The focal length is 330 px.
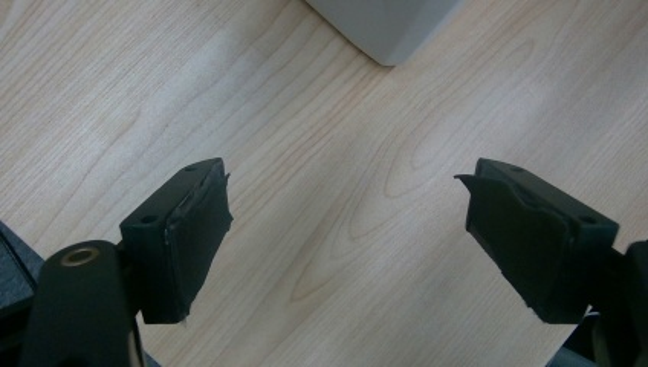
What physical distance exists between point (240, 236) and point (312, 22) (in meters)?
0.126

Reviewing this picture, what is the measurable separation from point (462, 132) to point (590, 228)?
5.20 inches

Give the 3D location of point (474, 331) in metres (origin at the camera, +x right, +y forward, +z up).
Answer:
(0.085, 0.186, -0.083)

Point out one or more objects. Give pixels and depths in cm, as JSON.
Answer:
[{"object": "box", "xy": [390, 26], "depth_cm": 14.9}]

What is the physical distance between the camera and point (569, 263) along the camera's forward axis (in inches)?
2.73

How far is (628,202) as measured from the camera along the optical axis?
0.195 metres

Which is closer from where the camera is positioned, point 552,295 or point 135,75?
point 552,295

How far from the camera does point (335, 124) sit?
0.607 feet

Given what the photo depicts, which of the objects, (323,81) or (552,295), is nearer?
(552,295)

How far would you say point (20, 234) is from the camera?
0.172 m

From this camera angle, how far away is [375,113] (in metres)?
0.187

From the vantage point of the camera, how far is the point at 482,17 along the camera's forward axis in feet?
0.634

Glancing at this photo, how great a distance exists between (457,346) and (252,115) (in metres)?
0.172

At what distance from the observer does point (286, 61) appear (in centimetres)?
18.4

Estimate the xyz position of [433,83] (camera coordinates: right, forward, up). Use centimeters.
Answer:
(6.3, 19.0, 5.8)

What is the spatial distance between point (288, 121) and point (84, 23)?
0.121m

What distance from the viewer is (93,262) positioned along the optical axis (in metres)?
0.067
